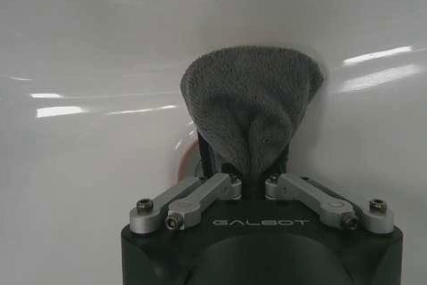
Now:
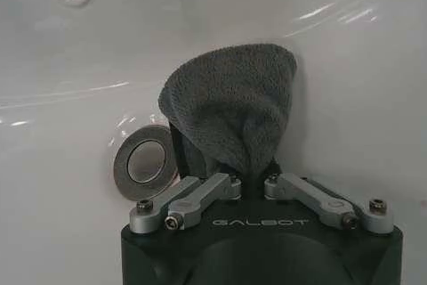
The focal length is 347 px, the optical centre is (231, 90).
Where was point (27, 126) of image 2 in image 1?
[95, 120]
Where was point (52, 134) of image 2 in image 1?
[122, 130]
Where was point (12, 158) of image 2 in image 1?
[75, 151]
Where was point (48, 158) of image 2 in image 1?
[115, 157]
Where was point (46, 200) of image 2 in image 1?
[111, 203]
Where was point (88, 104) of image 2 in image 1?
[165, 102]
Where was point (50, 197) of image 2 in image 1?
[115, 199]
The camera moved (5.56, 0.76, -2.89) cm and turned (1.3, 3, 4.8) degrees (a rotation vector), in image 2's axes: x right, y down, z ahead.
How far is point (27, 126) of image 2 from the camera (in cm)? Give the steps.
Match in image 1: (95, 120)
Lens distortion: small
With the camera's turn undone = (95, 120) rotated by (-1.3, -3, -4.8) degrees = (77, 141)
Shift in x = 77 − 27 = 50 px
Pixels from centre = 77 − 231 = -154 px
Depth = (focal length × move right − pixels from centre × move ahead) ÷ shift = (347 × 5.56 − (-154) × (-2.89)) ÷ 50 = (1929.32 − 445.06) ÷ 50 = 1484.26 ÷ 50 = 29.7 cm
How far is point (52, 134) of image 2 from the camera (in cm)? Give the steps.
Match in image 1: (122, 130)
Lens distortion: small
With the camera's turn undone = (122, 130) rotated by (-1.3, -3, -4.8) degrees = (105, 149)
Shift in x = 105 − 52 = 53 px
Pixels from centre = 105 − 231 = -126 px
Depth = (focal length × move right − pixels from centre × move ahead) ÷ shift = (347 × 5.56 − (-126) × (-2.89)) ÷ 53 = (1929.32 − 364.14) ÷ 53 = 1565.18 ÷ 53 = 29.5 cm
